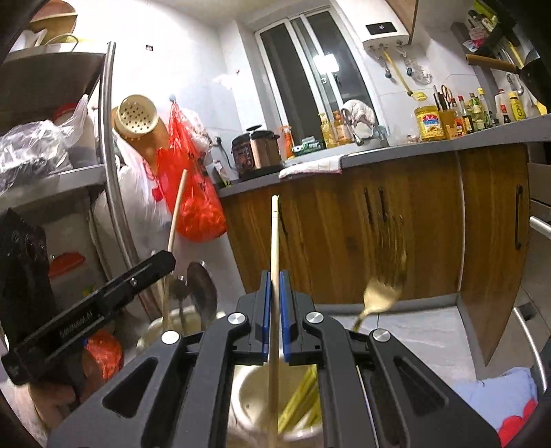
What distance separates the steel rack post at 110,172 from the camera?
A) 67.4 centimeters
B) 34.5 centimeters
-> B
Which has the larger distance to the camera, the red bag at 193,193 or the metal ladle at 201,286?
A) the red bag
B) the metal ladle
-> A
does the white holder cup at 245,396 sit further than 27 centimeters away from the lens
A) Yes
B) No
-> B
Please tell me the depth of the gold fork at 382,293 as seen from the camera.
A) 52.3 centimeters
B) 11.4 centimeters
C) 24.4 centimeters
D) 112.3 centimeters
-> B
